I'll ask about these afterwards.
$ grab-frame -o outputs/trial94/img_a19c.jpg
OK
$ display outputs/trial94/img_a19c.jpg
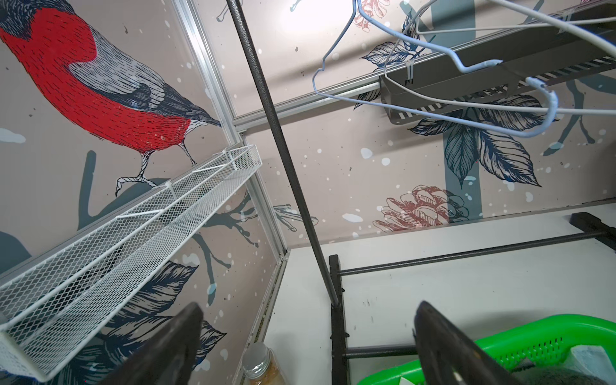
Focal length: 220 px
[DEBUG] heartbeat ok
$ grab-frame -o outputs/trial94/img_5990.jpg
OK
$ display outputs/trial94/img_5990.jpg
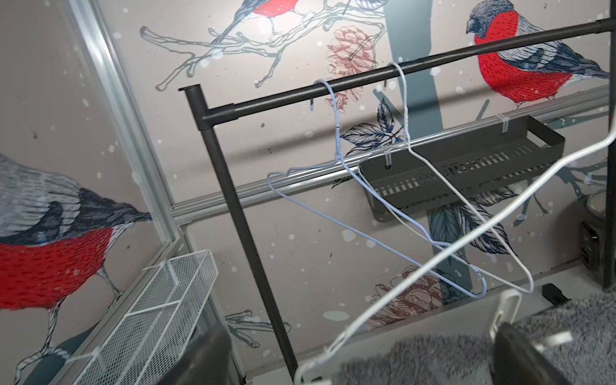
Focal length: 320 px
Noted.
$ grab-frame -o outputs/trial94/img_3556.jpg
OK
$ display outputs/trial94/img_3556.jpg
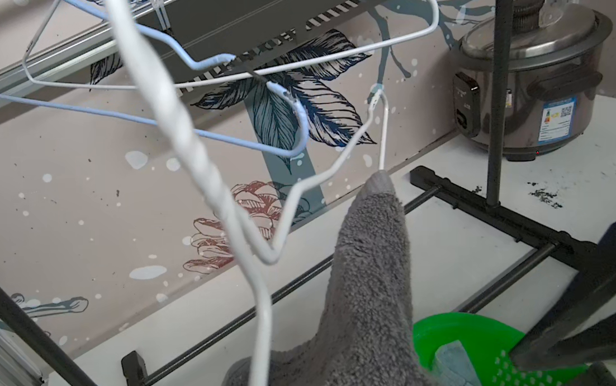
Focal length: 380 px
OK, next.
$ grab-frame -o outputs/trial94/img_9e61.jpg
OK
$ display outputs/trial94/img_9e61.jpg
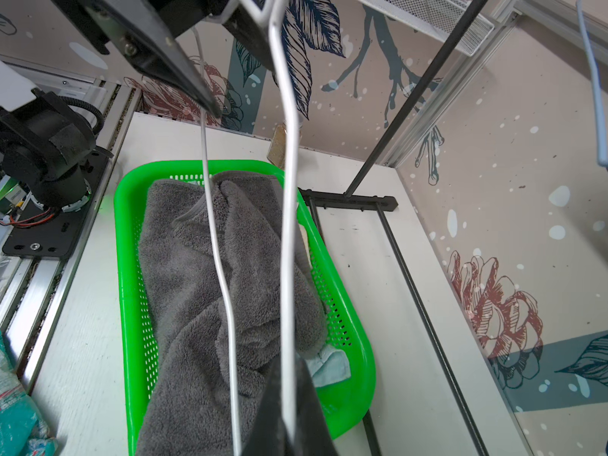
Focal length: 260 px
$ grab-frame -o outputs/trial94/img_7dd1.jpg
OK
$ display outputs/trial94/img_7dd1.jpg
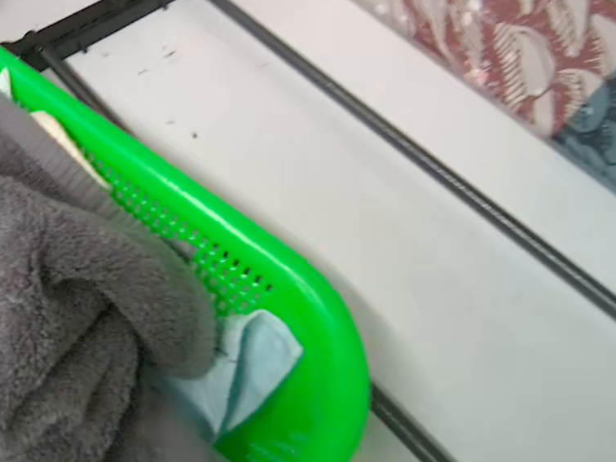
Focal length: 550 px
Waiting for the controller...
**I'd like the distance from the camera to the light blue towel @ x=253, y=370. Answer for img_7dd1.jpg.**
It's 0.317 metres away.

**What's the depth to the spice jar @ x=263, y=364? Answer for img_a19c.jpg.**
Roughly 0.328 metres.

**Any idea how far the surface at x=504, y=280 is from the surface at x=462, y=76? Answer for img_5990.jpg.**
The distance is about 0.536 metres.

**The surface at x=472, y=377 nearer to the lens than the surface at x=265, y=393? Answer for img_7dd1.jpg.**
Nope.

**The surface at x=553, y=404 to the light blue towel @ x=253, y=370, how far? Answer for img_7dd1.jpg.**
Approximately 0.219 metres.

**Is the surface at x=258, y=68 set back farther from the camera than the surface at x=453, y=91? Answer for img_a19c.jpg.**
Nope.

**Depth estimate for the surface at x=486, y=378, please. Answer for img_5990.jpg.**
The camera is 0.182 metres from the surface at x=486, y=378.

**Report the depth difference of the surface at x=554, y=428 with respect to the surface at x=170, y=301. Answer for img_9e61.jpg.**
by 0.181 metres

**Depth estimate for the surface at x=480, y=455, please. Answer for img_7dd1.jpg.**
I'd say 0.401 metres.

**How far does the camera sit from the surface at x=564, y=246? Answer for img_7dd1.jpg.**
Roughly 0.521 metres.

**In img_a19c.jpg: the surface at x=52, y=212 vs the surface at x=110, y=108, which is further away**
the surface at x=110, y=108

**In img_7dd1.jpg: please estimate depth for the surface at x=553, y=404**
0.438 metres or so.

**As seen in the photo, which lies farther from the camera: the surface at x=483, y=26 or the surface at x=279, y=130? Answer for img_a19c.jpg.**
The surface at x=483, y=26 sits farther back.

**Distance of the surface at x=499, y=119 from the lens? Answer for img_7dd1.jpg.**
0.586 metres or so.

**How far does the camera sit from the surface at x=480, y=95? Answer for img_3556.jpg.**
Roughly 0.683 metres.

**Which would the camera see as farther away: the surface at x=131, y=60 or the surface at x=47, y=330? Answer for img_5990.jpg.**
The surface at x=131, y=60 is the more distant one.

